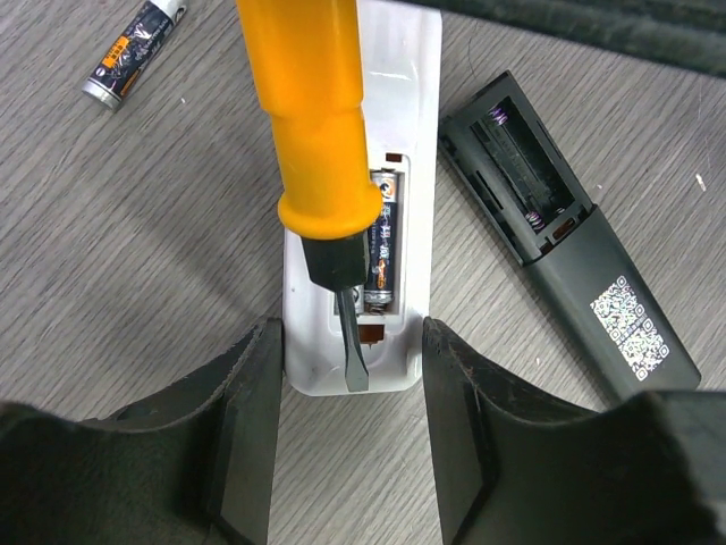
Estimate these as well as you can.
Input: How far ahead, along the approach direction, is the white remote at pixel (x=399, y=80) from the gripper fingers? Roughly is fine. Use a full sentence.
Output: Depth-wise, along the approach, the white remote at pixel (x=399, y=80) lies in front of the fingers by 5 cm.
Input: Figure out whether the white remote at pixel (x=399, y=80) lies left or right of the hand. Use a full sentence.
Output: Compared with the jaws, the white remote at pixel (x=399, y=80) is off to the right.
